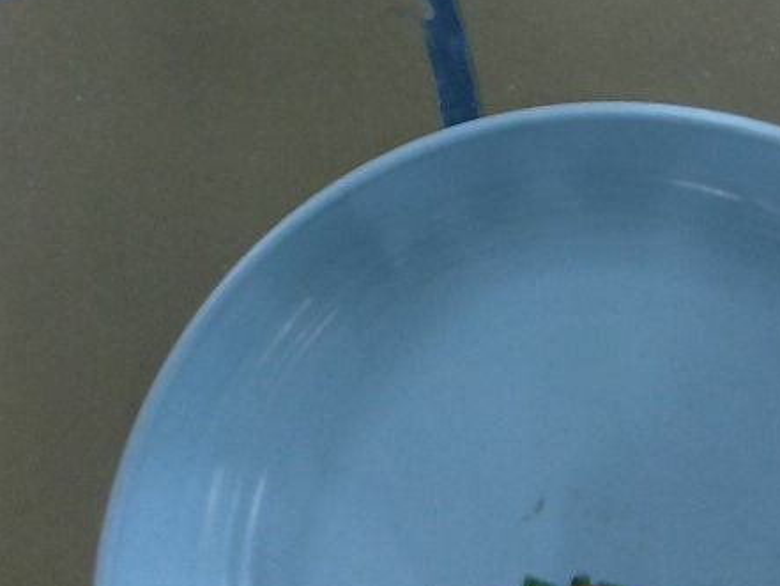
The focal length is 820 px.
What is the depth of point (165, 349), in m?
0.196
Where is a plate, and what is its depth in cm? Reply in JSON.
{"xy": [678, 353], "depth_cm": 16.5}
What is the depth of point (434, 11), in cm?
19.1
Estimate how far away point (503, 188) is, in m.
0.164
